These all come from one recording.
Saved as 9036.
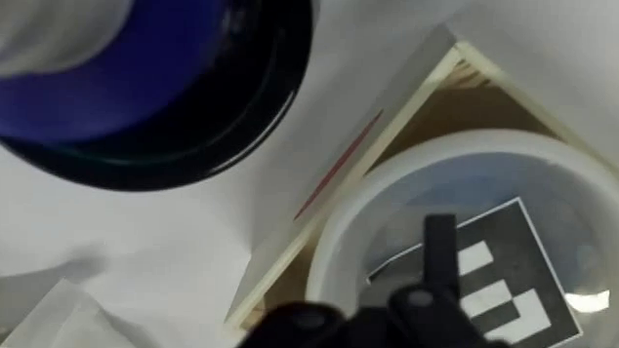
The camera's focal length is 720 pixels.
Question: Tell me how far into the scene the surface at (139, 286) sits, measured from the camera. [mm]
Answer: 338 mm, roughly.

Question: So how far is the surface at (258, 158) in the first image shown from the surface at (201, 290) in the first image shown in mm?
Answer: Approximately 68 mm.

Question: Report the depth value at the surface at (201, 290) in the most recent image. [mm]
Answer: Close to 337 mm.

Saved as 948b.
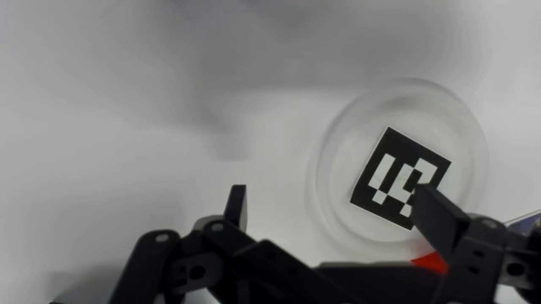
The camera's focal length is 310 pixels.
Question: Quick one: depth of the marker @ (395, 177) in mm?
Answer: 209 mm, roughly.

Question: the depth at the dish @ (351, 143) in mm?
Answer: The dish @ (351, 143) sits about 199 mm away.

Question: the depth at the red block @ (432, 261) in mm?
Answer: Approximately 217 mm.

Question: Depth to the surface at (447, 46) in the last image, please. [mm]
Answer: 196 mm or so.

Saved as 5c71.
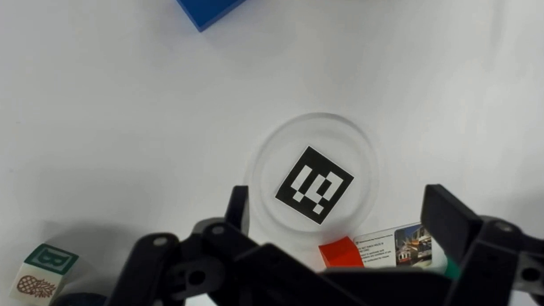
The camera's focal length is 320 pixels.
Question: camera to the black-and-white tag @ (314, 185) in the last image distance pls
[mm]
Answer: About 299 mm from the camera.

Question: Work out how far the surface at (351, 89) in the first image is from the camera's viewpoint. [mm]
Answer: The camera is 301 mm from the surface at (351, 89) in the first image.

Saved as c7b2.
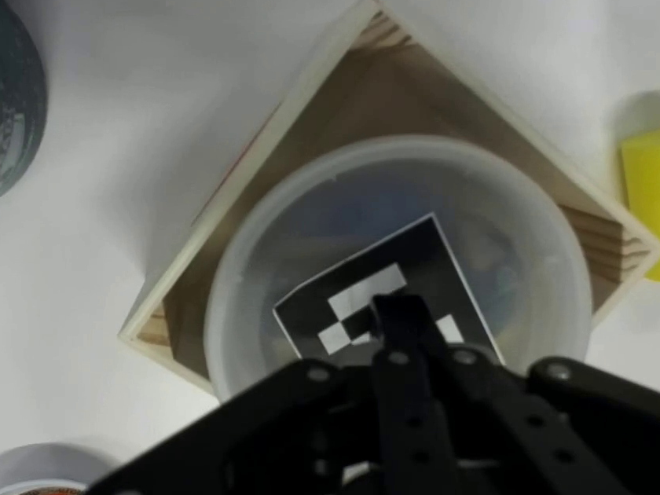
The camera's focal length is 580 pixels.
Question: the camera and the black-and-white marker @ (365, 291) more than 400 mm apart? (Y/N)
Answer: N

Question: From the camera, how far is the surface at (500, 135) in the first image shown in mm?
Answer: The surface at (500, 135) in the first image shown sits about 221 mm away.

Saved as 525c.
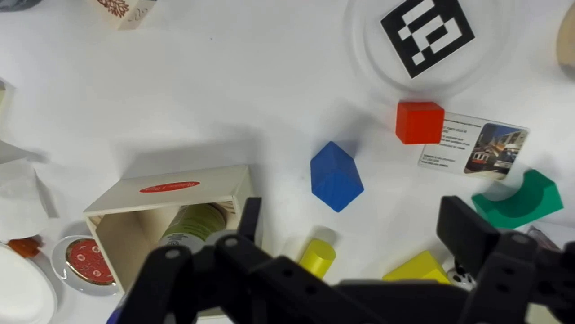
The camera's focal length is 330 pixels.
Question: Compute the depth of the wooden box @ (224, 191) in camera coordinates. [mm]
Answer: Its depth is about 275 mm.

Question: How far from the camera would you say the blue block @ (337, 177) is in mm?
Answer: Approximately 256 mm.

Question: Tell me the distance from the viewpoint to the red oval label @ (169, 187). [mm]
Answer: It's 297 mm away.

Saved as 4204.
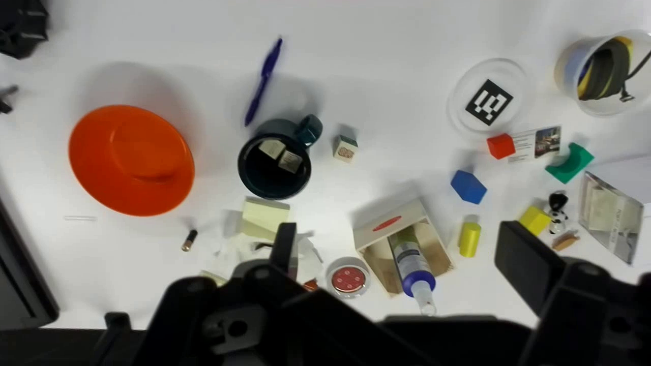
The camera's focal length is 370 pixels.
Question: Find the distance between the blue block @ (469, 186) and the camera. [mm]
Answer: Somewhere near 599 mm.

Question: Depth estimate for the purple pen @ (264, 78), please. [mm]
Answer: 555 mm.

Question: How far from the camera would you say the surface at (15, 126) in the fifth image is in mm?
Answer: About 315 mm from the camera.

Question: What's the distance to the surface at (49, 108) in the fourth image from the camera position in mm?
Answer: I'd say 219 mm.

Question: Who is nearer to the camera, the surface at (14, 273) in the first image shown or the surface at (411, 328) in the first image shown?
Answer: It looks like the surface at (411, 328) in the first image shown is nearer.

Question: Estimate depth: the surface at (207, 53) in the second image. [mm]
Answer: Looks like 174 mm.

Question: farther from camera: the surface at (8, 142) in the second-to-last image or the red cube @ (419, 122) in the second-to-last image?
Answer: Probably the surface at (8, 142) in the second-to-last image.

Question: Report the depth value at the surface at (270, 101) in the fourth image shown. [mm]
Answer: 231 mm, roughly.

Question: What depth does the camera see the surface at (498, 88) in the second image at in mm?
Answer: 207 mm from the camera.

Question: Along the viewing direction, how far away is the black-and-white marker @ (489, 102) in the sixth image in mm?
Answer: It's roughly 583 mm from the lens.

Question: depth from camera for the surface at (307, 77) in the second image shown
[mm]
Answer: Roughly 186 mm from the viewpoint.

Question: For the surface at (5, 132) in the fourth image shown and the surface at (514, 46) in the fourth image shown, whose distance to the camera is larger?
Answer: The surface at (514, 46) in the fourth image shown is the farther one.

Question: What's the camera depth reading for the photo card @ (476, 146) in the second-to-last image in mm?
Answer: The depth is 299 mm.

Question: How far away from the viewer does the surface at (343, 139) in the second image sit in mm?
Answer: It's 198 mm away.

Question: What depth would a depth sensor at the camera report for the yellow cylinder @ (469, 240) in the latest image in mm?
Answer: Depth: 677 mm.

